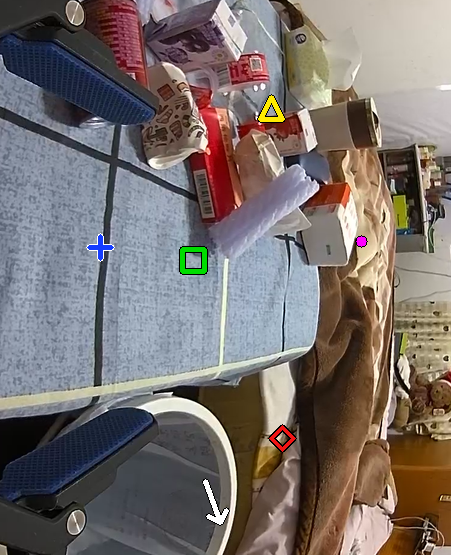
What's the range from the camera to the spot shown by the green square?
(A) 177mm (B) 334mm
(B)

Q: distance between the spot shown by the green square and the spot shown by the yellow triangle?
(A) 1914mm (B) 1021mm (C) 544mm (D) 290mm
(D)

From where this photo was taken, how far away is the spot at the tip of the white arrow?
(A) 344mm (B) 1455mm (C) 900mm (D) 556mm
(A)

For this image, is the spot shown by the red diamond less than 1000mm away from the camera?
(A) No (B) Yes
(B)

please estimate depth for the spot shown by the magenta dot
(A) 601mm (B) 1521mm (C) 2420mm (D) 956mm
(D)

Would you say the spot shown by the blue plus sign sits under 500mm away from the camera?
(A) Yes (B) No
(A)

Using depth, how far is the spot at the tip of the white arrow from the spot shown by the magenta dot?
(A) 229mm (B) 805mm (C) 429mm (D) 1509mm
(B)

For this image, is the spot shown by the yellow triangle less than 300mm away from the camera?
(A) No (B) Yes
(A)

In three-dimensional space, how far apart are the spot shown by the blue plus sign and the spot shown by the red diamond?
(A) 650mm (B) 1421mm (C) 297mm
(A)

